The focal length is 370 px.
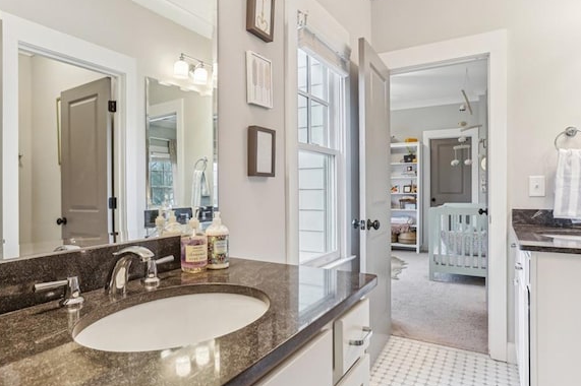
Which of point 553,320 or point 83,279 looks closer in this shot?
point 83,279

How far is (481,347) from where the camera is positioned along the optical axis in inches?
101

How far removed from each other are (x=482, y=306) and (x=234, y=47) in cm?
326

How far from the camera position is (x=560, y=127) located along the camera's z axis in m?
2.26

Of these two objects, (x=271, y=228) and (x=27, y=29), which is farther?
(x=271, y=228)

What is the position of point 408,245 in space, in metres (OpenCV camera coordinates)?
(2.00, 0.89, 6.40)

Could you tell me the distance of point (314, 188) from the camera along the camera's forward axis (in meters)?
2.26

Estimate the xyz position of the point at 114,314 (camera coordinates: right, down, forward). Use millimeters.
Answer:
(-382, 263, 795)

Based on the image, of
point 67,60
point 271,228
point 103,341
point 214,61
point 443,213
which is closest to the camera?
point 103,341

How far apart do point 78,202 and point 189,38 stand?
70cm

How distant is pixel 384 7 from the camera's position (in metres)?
2.76

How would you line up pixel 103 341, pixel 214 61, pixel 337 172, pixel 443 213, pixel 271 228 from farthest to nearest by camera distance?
pixel 443 213 > pixel 337 172 > pixel 271 228 > pixel 214 61 > pixel 103 341

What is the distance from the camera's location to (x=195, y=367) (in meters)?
0.52

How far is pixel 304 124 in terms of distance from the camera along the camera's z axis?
214 cm

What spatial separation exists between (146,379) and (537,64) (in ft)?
8.80

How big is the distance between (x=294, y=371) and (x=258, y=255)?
862 millimetres

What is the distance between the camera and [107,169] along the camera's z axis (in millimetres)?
1012

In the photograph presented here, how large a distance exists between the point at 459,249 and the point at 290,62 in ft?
11.5

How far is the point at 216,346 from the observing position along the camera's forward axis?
1.95ft

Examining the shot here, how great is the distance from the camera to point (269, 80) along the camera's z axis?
158cm

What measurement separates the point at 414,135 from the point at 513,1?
4284 mm

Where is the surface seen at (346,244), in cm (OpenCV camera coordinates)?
(35, 32, 237)

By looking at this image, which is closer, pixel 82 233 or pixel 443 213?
pixel 82 233
